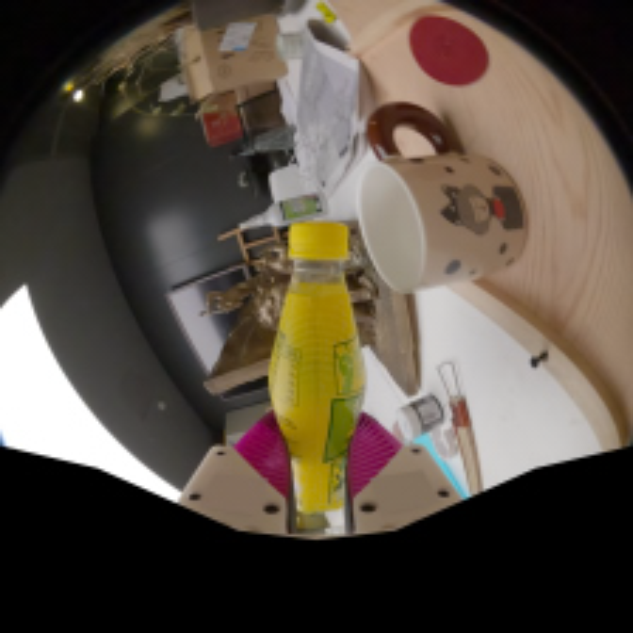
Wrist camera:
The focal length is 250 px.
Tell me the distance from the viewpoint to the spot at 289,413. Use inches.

4.3 in.

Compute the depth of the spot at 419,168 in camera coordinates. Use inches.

4.1 in.

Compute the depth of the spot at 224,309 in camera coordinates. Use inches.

22.3 in.

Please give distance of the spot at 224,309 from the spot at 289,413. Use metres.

0.506 m.

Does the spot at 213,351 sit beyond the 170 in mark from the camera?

No.

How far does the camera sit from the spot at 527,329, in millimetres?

120 mm.

